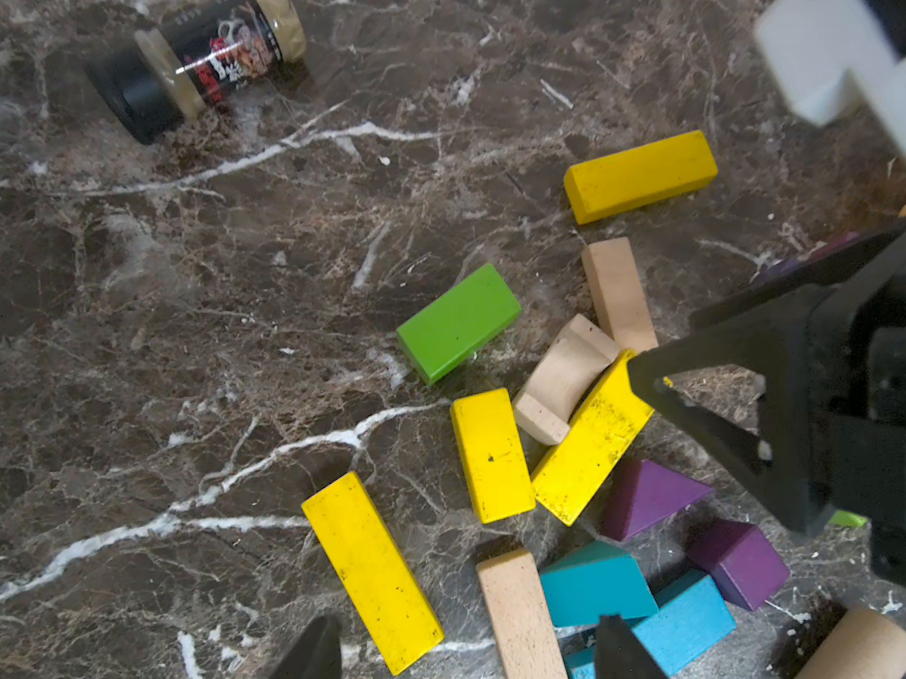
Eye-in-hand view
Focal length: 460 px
Check the distance from my fingertips to the long yellow bar seen at (372, 573). Answer in inches. No need to be exact. Tell me briefly.
Answer:
Close to 6 inches.
what is distance of the purple wedge seen at (648, 496) to the camera
Answer in inches. No need to be exact. Tell me briefly.
Answer:
I'd say 9 inches.
Lateral offset, tool tip to the purple wedge seen at (648, 496)? Answer in inches. No need to be exact. Tell me briefly.
Answer:
4 inches right or so.
